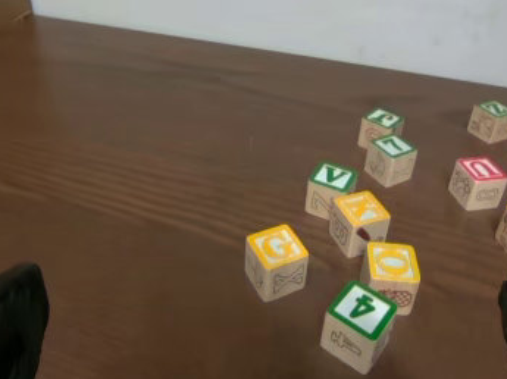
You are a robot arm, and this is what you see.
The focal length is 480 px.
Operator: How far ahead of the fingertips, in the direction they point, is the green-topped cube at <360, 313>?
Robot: around 11.4 cm
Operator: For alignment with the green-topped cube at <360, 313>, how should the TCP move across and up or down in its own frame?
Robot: right 4.9 cm; down 13.3 cm
